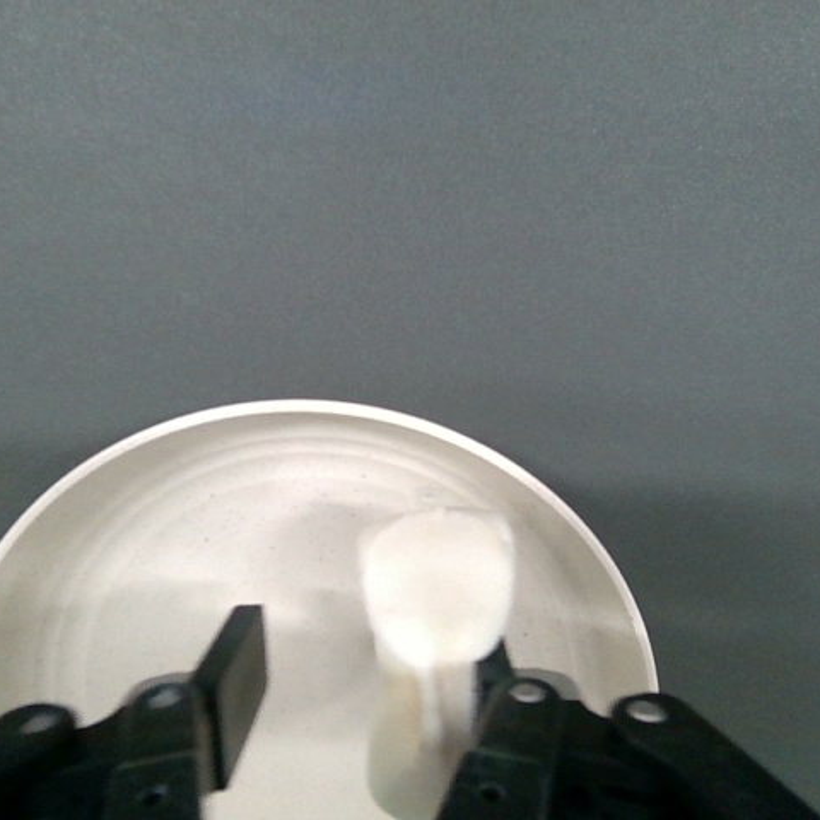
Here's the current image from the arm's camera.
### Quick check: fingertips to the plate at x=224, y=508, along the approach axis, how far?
3.7 centimeters or so.

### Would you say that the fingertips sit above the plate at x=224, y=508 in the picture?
No.

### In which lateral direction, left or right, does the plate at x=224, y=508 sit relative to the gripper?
Going by the photo, left.

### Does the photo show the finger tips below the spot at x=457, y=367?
Yes.

